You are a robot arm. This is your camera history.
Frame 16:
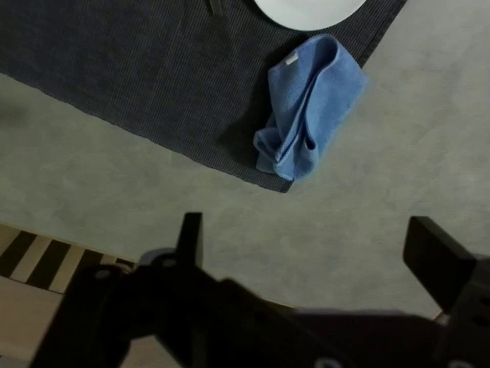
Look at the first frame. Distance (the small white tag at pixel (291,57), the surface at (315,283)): 38.4 centimetres
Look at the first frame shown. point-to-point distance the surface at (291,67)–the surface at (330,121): 8.1 centimetres
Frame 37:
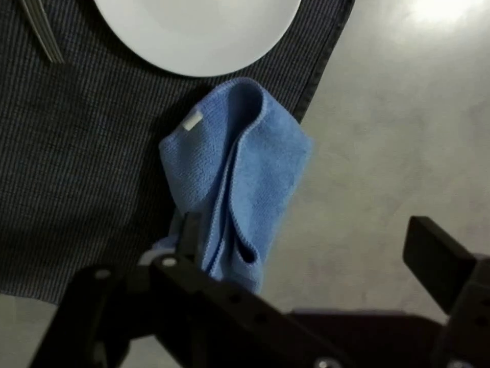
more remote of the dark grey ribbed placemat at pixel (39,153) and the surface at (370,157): the surface at (370,157)
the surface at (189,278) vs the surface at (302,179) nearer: the surface at (189,278)
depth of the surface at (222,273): 26.1 centimetres
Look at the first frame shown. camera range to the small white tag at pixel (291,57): 40.3 centimetres
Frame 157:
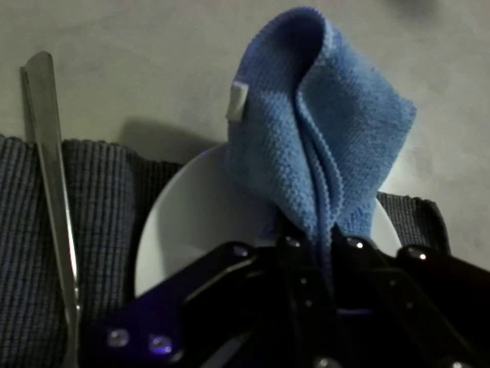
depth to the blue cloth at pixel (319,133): 14.9 centimetres
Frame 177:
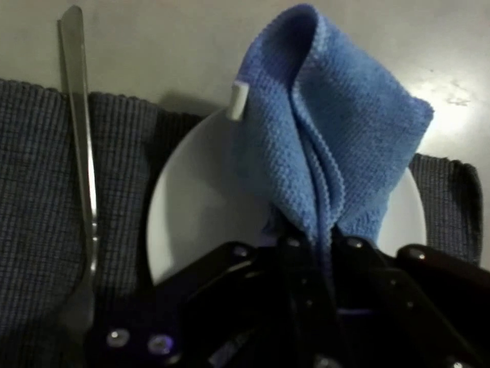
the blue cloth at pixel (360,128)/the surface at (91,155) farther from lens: the surface at (91,155)
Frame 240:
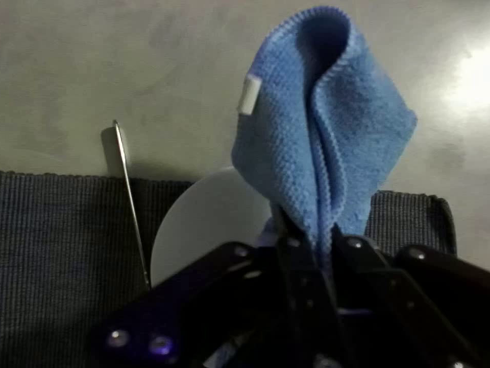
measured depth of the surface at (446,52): 27.7 centimetres
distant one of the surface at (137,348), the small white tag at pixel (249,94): the small white tag at pixel (249,94)
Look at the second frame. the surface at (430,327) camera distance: 9.2 centimetres
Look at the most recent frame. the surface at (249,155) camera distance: 14.7 centimetres
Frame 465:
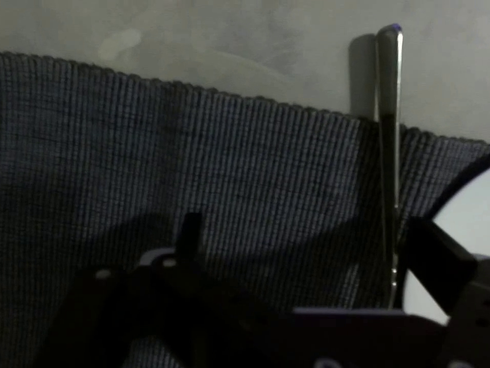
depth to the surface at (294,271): 18.5 centimetres
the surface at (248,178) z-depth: 17.8 centimetres
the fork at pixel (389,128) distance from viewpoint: 16.7 centimetres
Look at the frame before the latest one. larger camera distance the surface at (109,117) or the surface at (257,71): the surface at (109,117)
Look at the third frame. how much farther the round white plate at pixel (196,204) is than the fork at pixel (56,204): 2.3 centimetres
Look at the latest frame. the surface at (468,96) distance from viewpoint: 16.8 centimetres
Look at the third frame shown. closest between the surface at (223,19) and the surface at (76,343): the surface at (76,343)
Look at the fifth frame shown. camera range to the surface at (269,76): 14.0 centimetres
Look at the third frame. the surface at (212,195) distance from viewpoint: 17.5 centimetres
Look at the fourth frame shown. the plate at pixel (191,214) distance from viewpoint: 17.1 centimetres
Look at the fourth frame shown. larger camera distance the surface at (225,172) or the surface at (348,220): the surface at (225,172)
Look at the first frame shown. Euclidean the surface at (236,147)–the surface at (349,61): 17.4 centimetres
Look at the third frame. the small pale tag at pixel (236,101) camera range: 14.5 centimetres
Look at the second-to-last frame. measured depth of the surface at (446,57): 27.7 centimetres
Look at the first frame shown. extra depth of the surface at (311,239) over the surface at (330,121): 13.5 centimetres
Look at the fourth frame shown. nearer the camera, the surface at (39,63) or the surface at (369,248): the surface at (369,248)
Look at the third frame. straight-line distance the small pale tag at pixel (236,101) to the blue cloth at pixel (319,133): 3.5 centimetres
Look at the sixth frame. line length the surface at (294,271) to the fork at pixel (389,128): 8.1 centimetres
